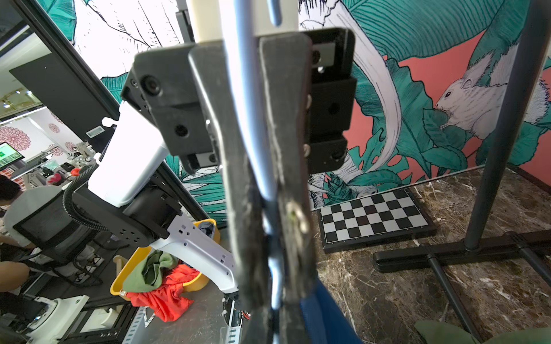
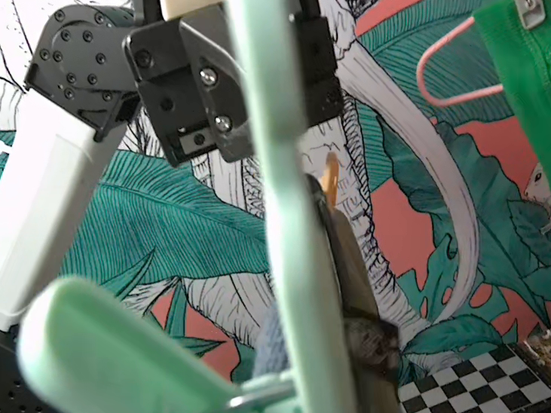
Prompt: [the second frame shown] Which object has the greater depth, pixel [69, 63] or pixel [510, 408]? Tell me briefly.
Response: Seen from the camera, of pixel [69, 63] and pixel [510, 408] the further one is pixel [510, 408].

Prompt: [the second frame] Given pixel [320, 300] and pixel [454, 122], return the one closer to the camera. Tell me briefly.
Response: For pixel [320, 300] versus pixel [454, 122], closer to the camera is pixel [320, 300].

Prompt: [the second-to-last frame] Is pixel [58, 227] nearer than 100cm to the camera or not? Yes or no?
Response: No

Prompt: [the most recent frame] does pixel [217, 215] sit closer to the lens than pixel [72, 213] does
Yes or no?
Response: No

